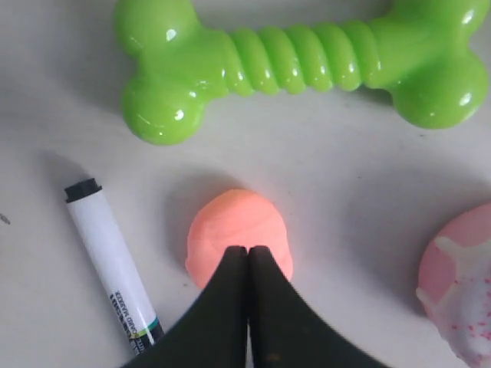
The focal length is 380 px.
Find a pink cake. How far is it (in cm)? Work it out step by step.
Location: (454, 289)
Endpoints: (453, 220), (453, 351)
Size in pixels = 351 - 220 = 131 px
Real size ≈ 5.0 cm
Depth = focal length × real size / size in pixels = 380 × 5.0 / 131 = 14.5 cm
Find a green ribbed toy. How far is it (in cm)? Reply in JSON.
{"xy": [411, 53], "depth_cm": 13.0}
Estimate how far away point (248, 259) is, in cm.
10.5
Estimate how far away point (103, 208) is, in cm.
16.0
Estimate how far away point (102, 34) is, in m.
0.156
